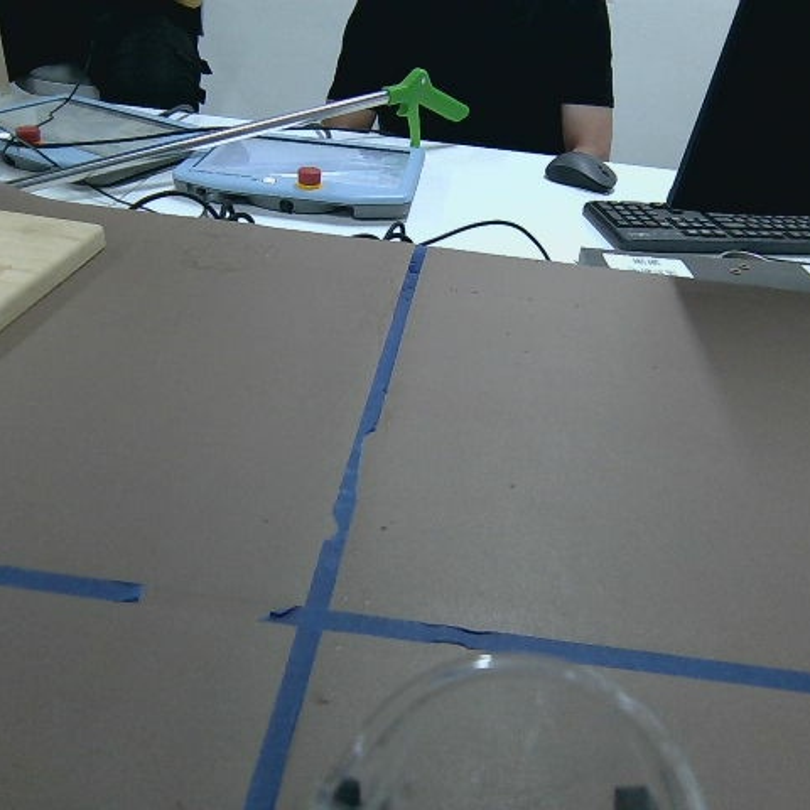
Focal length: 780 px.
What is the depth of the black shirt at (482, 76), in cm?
140.2
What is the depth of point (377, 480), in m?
0.393
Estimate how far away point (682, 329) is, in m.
0.567
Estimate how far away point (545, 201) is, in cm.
108.1
